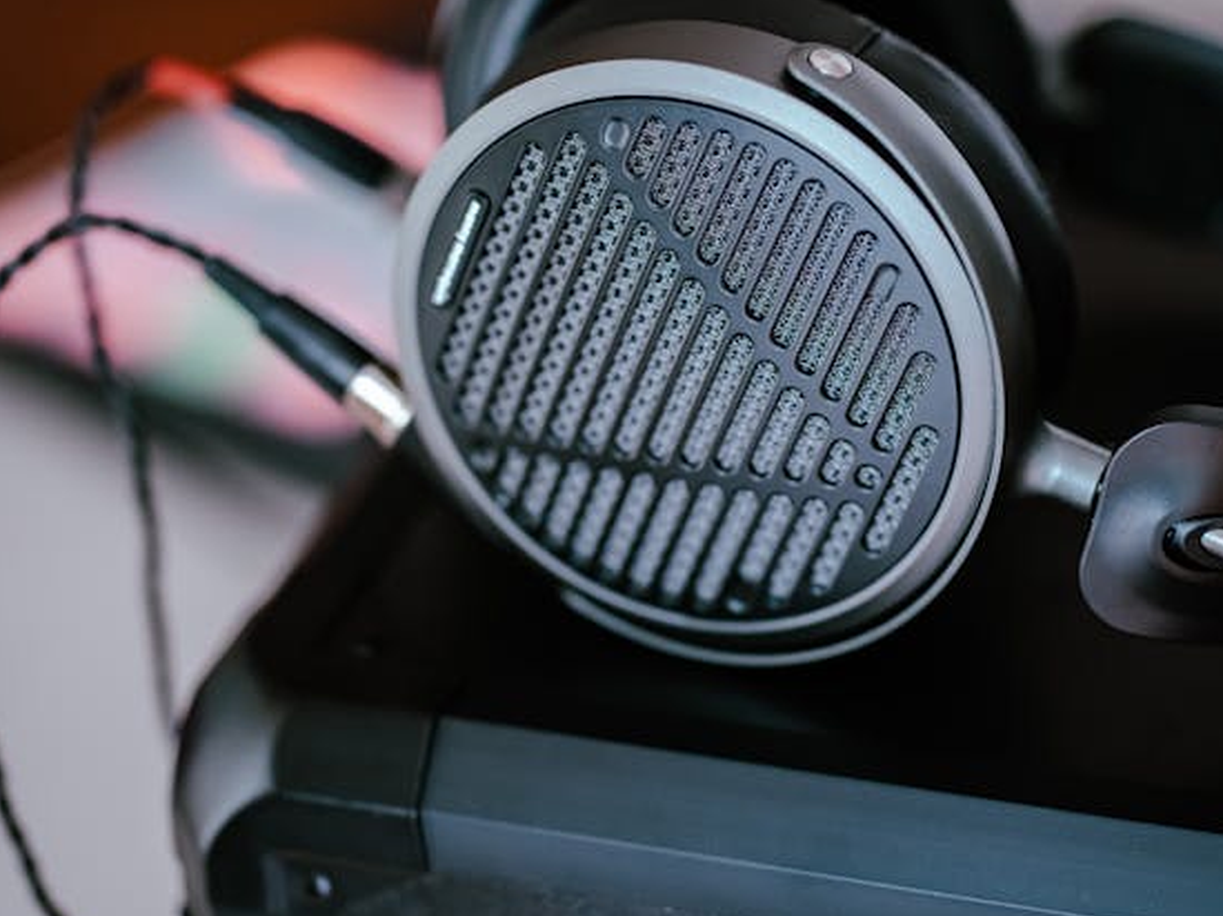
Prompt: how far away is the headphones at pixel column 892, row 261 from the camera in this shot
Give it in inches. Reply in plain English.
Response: That's 20 inches.

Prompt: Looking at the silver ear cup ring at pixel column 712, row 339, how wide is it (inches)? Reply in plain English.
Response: Something like 4 inches.

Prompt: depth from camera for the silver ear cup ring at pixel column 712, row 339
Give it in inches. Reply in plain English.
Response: I'd estimate 21 inches.

